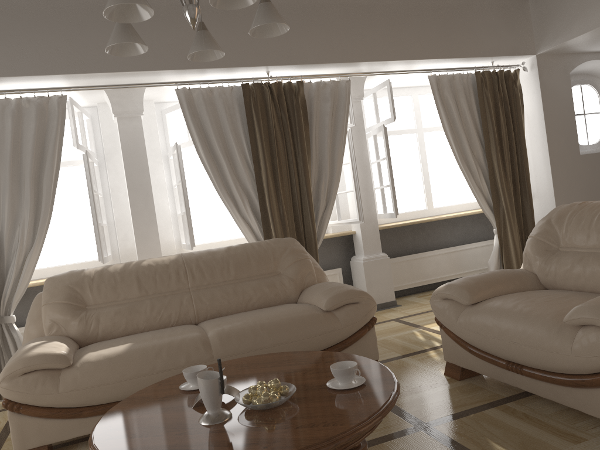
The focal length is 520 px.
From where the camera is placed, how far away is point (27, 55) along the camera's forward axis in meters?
3.70

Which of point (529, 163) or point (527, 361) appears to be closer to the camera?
point (527, 361)

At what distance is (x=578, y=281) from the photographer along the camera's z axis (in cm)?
267

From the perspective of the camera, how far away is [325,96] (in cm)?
466

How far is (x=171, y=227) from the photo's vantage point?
4.89 metres

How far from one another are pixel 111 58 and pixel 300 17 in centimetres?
159

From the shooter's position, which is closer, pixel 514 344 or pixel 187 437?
pixel 187 437

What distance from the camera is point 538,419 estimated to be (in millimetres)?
2319

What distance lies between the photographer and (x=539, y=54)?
5.25 meters

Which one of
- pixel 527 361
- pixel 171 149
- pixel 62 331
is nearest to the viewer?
pixel 527 361

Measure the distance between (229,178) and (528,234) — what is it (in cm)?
309

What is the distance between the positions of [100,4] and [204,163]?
140 centimetres

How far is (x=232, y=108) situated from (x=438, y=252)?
2.80m

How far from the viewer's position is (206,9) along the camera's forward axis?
4139 mm

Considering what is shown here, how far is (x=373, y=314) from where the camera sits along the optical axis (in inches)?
127

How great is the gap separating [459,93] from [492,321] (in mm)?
3200

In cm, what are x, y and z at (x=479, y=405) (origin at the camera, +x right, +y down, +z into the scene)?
(88, 89, 256)

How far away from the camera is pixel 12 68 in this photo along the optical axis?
144 inches

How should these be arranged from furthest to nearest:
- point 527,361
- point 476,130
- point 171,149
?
point 476,130
point 171,149
point 527,361

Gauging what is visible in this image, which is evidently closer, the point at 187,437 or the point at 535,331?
the point at 187,437

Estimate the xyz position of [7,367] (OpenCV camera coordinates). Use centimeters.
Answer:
(-145, 71, 258)

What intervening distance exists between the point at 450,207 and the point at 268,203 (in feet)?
8.73

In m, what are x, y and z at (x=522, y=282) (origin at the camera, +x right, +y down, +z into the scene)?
(1.24, 0.32, 2.90)
